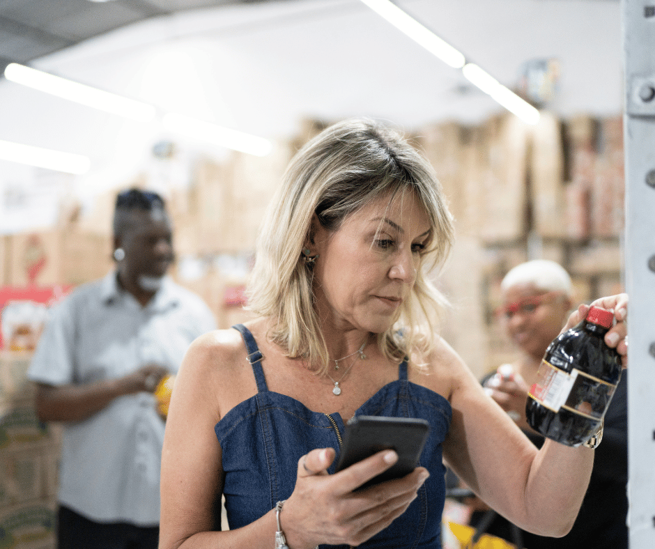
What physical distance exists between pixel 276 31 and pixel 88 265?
325 cm

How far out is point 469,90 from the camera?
559cm

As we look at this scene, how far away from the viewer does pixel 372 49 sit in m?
5.74

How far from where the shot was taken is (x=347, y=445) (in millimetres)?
904

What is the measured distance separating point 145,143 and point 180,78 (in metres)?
0.84

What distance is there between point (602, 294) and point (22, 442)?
438cm

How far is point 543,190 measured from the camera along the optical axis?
4.84m

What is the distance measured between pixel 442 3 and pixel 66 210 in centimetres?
392

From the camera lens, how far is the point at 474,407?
1432 millimetres

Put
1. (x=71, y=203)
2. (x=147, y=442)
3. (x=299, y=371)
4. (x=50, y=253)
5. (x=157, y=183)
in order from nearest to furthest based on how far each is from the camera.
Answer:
1. (x=299, y=371)
2. (x=147, y=442)
3. (x=50, y=253)
4. (x=71, y=203)
5. (x=157, y=183)

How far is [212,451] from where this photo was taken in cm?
125

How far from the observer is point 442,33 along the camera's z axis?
222 inches

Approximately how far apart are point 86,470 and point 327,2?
16.0ft

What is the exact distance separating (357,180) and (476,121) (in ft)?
15.2

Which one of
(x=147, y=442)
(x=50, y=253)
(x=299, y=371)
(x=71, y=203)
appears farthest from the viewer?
(x=71, y=203)

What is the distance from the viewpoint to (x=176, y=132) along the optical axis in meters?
5.70

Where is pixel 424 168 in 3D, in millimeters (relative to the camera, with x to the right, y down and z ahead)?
(234, -258, 1410)

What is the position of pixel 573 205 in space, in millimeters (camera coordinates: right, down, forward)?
(2031, -568, 4805)

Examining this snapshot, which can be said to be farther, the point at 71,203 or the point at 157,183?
the point at 157,183

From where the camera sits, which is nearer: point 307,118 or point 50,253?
point 50,253

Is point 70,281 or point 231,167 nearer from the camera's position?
point 70,281

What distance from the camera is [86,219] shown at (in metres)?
4.72

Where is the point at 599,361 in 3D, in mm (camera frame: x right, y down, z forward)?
(471, 150, 1006)
